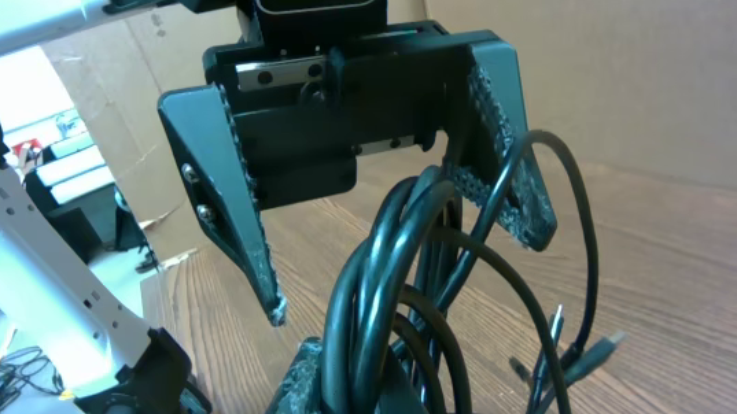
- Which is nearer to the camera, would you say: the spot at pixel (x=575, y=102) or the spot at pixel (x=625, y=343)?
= spot at pixel (x=625, y=343)
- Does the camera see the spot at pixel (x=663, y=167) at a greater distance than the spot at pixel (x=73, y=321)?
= yes
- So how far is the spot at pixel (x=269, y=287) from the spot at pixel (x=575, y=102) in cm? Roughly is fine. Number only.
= 80
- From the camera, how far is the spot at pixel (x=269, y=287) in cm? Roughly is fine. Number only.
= 12
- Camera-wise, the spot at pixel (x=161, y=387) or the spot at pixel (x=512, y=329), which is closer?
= spot at pixel (x=161, y=387)
